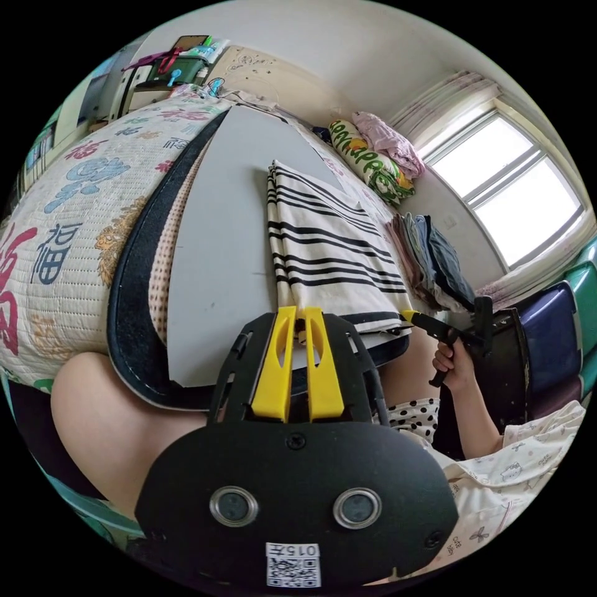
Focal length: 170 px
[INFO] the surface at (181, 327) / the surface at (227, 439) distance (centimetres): 13.0
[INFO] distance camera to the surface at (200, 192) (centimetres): 20.8
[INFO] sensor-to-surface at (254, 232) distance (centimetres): 23.3
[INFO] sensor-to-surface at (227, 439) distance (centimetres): 4.5
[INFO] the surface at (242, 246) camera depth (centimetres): 21.2
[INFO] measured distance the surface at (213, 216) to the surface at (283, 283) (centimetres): 13.7
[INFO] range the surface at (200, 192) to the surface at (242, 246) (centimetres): 12.3
